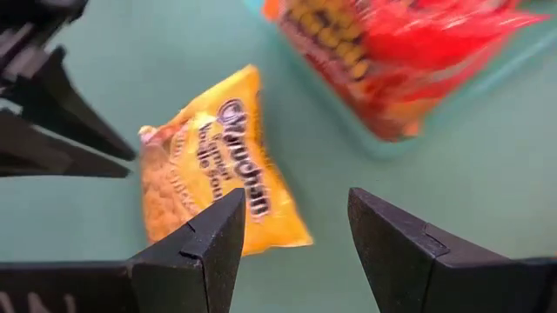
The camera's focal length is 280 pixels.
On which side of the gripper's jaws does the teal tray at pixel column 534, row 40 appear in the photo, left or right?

right

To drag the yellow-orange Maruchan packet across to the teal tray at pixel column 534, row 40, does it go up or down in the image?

up

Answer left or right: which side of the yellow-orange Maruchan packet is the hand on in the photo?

right

